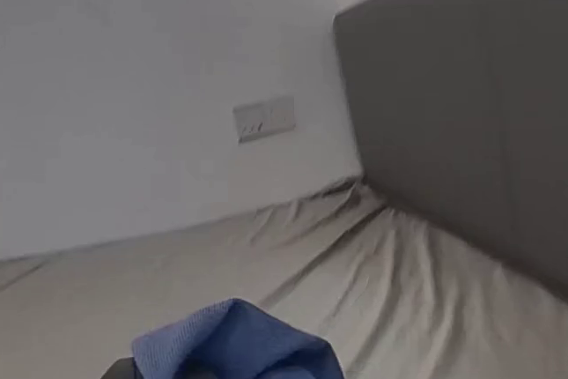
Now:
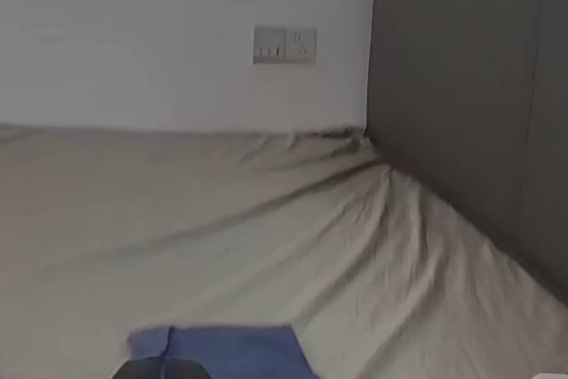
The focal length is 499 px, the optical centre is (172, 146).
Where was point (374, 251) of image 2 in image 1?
[391, 310]
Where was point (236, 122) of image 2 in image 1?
[238, 203]
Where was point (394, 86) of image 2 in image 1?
[379, 132]
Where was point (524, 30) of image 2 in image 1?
[481, 61]
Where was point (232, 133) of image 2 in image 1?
[237, 215]
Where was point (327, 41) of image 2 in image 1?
[305, 103]
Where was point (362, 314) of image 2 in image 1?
out of view
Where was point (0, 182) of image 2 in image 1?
[27, 322]
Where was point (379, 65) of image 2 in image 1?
[360, 113]
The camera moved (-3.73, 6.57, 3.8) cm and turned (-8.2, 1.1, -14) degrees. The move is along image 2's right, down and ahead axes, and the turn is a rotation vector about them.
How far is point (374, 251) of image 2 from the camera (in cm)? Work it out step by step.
In image 1: (391, 310)
Lens distortion: too large to triangulate
Estimated depth: about 69.3 cm
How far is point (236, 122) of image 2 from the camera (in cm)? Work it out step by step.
In image 1: (238, 203)
Lens distortion: small
With the camera's turn undone = (238, 203) rotated by (8.2, -1.1, 14) degrees = (221, 145)
Disparity in y = 145 - 122 = 23 px
Pixels from centre = 145 - 146 = -1 px
Depth = (focal length * move down - pixels from centre * move ahead) / disparity = (499 * 6.57 - (-1) * 3.8) / 23 = (3278.43 - (-3.8)) / 23 = 3282.23 / 23 = 142.7 cm
